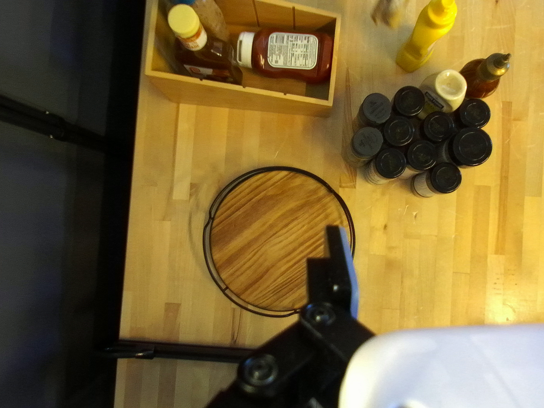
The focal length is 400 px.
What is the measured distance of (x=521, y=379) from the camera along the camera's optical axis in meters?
0.067

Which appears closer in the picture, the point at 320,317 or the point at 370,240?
the point at 320,317

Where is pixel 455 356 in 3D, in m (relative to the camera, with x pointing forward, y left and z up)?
(0.073, -0.035, -0.029)

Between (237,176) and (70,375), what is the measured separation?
1.725 feet

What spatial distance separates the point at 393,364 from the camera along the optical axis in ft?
0.238

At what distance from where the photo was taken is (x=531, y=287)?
64.0cm

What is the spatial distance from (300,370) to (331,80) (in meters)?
0.572

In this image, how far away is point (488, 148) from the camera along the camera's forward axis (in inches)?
20.97

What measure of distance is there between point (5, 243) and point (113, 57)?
19.08 inches

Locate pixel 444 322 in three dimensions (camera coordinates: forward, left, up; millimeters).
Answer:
(647, -290, -200)

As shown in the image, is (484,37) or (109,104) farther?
(109,104)

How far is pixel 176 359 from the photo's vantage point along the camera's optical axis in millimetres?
671

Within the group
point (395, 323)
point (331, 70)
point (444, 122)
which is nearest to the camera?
point (444, 122)

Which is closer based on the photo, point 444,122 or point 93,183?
point 444,122

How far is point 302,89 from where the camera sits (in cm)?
67.2

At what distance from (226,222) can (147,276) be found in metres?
0.168

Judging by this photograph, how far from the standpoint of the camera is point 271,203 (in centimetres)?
65.0

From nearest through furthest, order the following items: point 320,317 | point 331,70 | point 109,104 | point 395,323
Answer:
1. point 320,317
2. point 331,70
3. point 395,323
4. point 109,104

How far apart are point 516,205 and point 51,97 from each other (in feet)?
2.727

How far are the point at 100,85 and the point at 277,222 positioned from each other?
521mm

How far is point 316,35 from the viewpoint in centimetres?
62.1

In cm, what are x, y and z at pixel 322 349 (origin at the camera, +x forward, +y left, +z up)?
(9.7, -1.3, -3.6)

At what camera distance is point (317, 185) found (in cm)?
64.6
